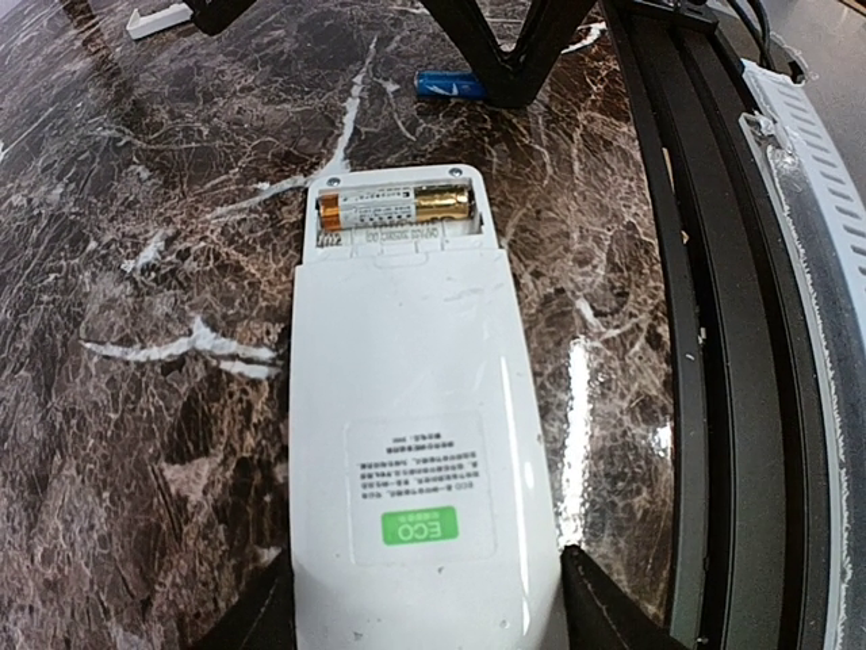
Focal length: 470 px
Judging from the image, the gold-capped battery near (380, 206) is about 0.04 m long.
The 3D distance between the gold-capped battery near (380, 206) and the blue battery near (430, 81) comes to 0.07 m.
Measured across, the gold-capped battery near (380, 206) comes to 0.01 m.
